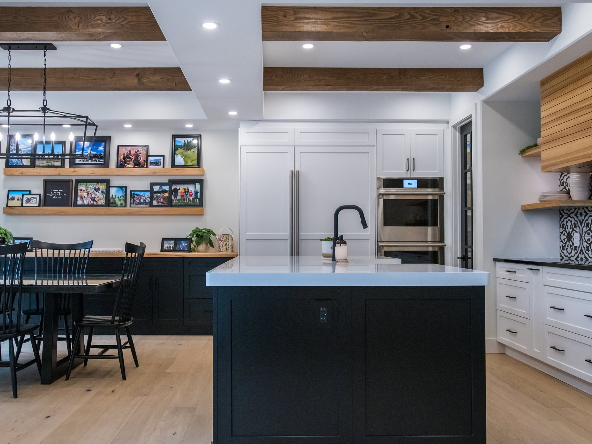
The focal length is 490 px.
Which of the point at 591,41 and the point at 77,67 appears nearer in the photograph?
the point at 591,41

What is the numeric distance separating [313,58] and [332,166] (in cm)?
130

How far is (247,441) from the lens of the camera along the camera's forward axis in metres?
2.16

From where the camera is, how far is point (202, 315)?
537 centimetres

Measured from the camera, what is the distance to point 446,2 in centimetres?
279

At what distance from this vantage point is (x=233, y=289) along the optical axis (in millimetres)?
2186

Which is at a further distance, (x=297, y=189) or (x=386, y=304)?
(x=297, y=189)

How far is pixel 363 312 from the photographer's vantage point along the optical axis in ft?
7.30

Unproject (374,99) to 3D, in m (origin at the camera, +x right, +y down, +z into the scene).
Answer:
(0.83, -1.32, 5.40)

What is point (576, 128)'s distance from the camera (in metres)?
3.65

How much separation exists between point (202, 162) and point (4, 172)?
2408 millimetres

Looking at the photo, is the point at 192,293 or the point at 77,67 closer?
the point at 77,67

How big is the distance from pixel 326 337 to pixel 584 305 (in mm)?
2179

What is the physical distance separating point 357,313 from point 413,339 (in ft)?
0.90

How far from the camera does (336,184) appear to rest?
5365mm

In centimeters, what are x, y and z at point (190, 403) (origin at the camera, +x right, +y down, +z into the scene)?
(-68, 117, 311)

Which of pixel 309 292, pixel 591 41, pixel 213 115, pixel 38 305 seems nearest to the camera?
pixel 309 292

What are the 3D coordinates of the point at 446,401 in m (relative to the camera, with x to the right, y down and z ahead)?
(0.66, 0.79, 2.22)

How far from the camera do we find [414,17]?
3.32 metres

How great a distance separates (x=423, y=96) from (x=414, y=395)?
3.93 m

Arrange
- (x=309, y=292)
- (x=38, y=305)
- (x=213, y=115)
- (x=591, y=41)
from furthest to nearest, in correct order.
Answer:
(x=213, y=115), (x=38, y=305), (x=591, y=41), (x=309, y=292)

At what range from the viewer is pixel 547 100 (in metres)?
4.05

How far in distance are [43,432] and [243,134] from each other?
11.8ft
